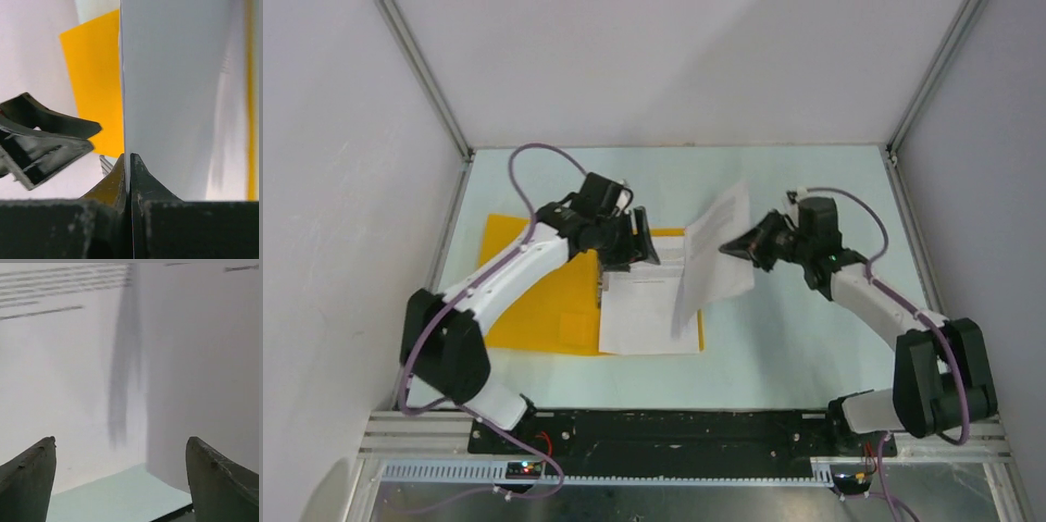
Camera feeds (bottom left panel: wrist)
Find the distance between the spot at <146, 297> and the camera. approximately 27.6 cm
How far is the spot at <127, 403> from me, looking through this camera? approximately 31.5 cm
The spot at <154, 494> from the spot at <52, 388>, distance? approximately 20.2 cm
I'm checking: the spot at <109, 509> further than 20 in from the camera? no
